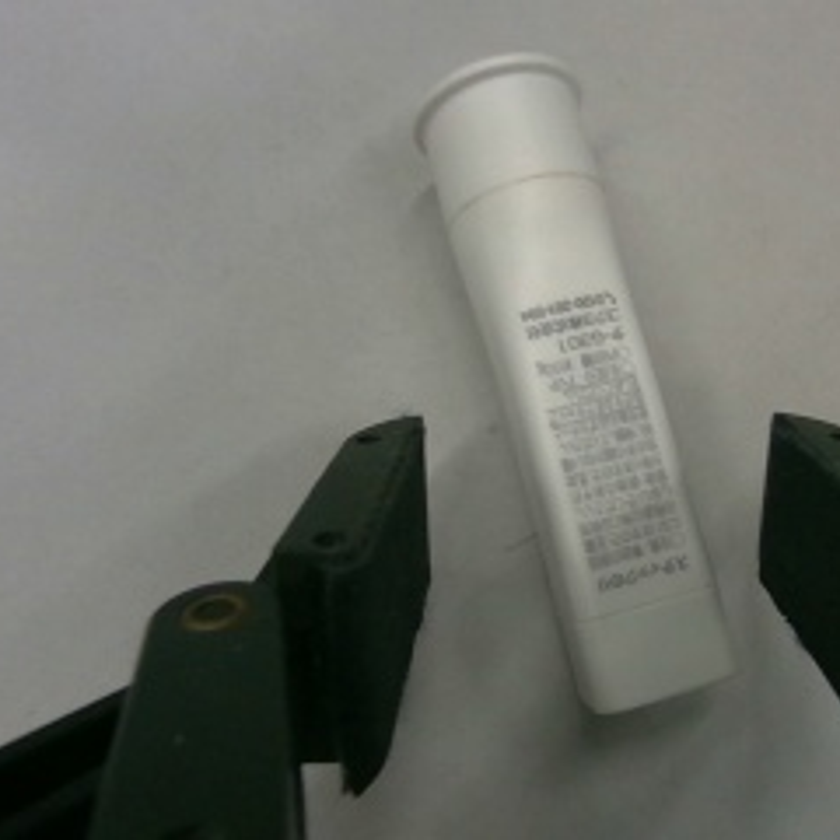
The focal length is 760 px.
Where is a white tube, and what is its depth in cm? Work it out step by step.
Position in the image: (575, 376)
Edges: (480, 59), (668, 697)
Apparent span = √((668 - 480)² + (697 - 59)²) = 665 px
Physical span ≈ 8.8 cm
Depth = focal length · physical span / apparent span = 760 · 8.8 / 665 = 10.1 cm
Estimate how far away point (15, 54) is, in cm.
12.9
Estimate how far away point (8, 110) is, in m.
0.126
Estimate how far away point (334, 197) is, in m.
0.127
